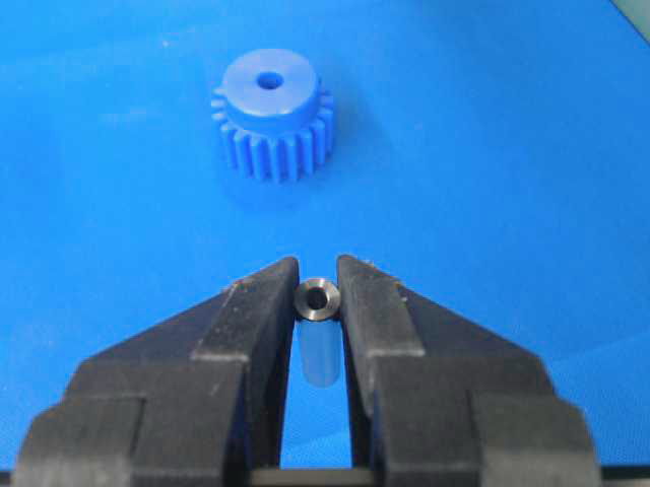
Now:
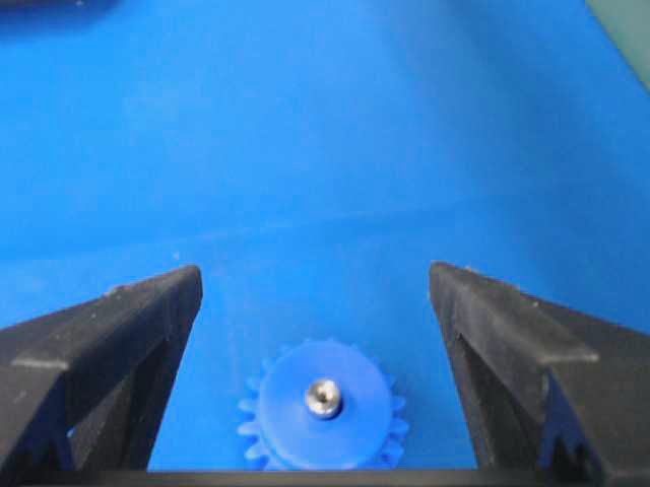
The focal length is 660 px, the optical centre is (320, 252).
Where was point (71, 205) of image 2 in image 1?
[76, 24]
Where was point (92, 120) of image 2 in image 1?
out of view
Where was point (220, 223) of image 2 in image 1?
[188, 25]
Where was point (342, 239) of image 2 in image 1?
[280, 28]
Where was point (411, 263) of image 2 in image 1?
[332, 38]
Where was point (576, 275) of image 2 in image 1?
[457, 36]
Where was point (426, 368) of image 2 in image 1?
[342, 97]
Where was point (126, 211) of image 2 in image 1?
[117, 24]
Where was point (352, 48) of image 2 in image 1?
out of view
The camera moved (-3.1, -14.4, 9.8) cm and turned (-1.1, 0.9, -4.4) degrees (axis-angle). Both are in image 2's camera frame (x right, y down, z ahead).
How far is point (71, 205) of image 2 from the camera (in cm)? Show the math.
Match in image 1: (76, 24)
Lens distortion: small
Without the rotation = (76, 24) rotated by (1.1, -0.9, 4.4) degrees = (81, -10)
Shift in y = -10 - 205 = -215 px
Pixels from centre = -10 - 252 = -262 px
Depth = (focal length · move down - pixels from centre · move ahead) / shift = (660 · (-14.4) - (-262) · 9.8) / (-215) = (-9504 - (-2567.6)) / (-215) = -6936.4 / (-215) = 32.3 cm
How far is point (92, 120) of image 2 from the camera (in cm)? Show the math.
Match in image 1: out of view, so can't triangulate
Depth ≈ 35.0 cm
